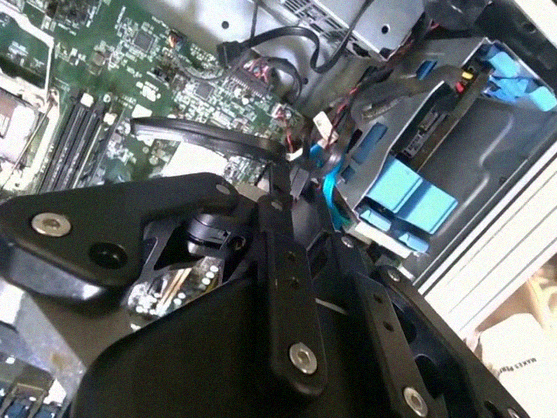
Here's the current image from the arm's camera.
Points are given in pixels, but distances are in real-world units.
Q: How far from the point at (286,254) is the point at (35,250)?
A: 56 millimetres
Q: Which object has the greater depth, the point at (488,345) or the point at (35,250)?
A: The point at (488,345)
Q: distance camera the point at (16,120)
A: 284 millimetres
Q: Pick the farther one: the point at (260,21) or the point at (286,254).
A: The point at (260,21)
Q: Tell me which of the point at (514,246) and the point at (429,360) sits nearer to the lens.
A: The point at (429,360)
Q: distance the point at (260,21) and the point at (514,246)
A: 399 millimetres
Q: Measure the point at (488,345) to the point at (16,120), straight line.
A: 739 millimetres
